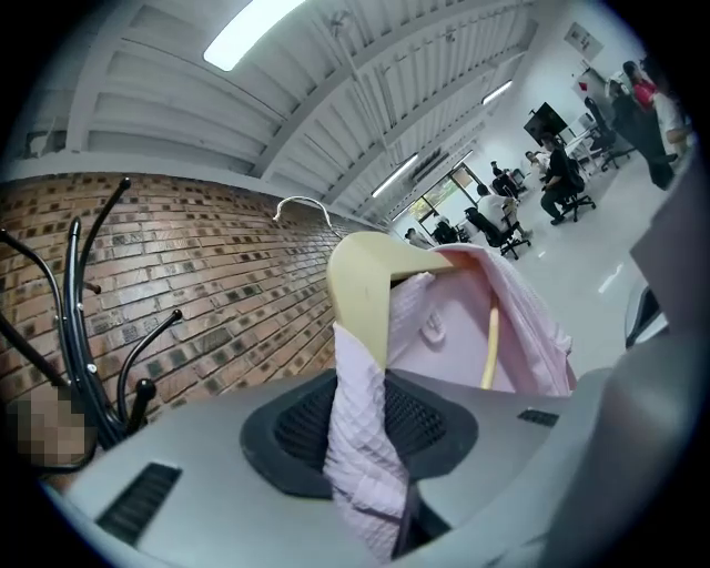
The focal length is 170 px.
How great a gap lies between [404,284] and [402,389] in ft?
0.263

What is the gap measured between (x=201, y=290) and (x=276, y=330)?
44.4 centimetres

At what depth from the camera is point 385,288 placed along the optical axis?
121mm

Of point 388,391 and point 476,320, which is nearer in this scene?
point 388,391

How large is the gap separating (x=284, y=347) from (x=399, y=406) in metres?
0.888

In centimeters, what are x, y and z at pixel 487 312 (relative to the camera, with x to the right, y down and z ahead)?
(13.7, 3.5, 15.0)

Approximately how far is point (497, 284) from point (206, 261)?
1.196 metres

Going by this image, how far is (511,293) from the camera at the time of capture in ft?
0.454

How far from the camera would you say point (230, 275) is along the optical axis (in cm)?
84.7

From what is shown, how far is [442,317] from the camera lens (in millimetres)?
147

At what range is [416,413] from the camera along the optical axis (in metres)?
0.067

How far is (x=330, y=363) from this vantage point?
3.077 feet

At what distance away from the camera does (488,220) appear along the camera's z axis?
3204 millimetres

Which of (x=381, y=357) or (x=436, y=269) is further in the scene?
(x=436, y=269)

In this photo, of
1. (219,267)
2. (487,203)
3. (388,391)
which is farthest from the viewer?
(487,203)

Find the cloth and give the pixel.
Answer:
(362, 445)

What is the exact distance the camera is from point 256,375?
61.2 cm

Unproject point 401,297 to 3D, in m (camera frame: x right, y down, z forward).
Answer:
(0.034, 0.015, 0.131)
